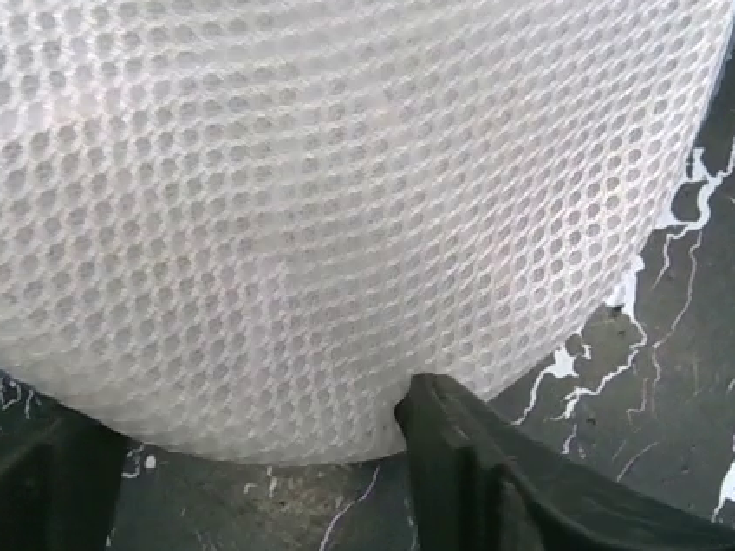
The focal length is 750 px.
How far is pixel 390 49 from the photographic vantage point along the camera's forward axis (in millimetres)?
123

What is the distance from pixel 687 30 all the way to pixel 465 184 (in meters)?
0.06

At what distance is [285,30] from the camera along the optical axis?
113mm

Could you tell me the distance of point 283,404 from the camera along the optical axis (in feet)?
0.45

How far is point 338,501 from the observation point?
0.25 metres

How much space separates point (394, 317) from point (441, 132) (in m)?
0.04

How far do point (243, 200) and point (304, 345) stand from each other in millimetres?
31

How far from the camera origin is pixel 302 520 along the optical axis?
249 millimetres

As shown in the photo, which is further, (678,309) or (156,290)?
(678,309)

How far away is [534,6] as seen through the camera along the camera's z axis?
0.13m

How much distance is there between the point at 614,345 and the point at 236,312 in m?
0.16

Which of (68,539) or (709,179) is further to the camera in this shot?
(709,179)

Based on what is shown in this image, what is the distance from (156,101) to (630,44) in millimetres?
93

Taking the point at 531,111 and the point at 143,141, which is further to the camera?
the point at 531,111

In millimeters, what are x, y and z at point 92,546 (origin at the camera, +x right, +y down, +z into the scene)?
(-45, 44, 117)

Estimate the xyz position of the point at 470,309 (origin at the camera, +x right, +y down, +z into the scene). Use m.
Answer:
(0.020, 0.007, 0.152)

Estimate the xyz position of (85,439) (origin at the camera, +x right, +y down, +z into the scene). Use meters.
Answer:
(-0.044, 0.026, 0.113)

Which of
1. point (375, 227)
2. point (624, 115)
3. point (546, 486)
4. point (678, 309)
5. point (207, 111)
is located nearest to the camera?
point (546, 486)

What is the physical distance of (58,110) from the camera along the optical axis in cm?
9.7

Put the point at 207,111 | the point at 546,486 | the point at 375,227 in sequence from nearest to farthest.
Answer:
1. the point at 546,486
2. the point at 207,111
3. the point at 375,227

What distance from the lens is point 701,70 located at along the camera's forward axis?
0.16 meters

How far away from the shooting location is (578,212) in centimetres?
15.9

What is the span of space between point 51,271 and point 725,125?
0.726ft
